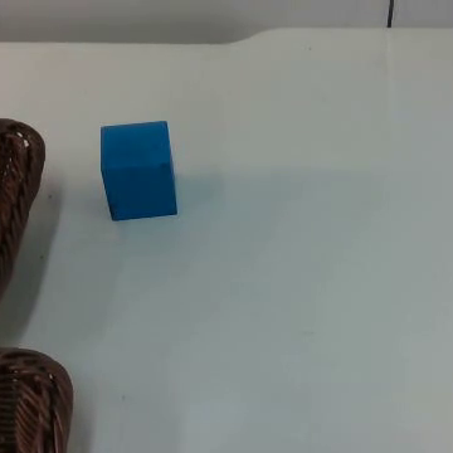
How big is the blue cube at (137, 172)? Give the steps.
Actual size ≈ 6.6 cm
Edge pixels: (133, 125), (141, 216)
Apparent size = √((141 − 133)² + (216 − 125)²) = 91 px
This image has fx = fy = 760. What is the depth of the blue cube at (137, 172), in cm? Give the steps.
Depth = focal length × actual size ÷ apparent size = 760 × 6.6 ÷ 91 = 55.1 cm
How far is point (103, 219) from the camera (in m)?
0.573
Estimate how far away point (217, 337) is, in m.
0.495
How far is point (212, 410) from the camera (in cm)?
45.9
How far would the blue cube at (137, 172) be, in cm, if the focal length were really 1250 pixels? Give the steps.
Depth = focal length × actual size ÷ apparent size = 1250 × 6.6 ÷ 91 = 90.7 cm
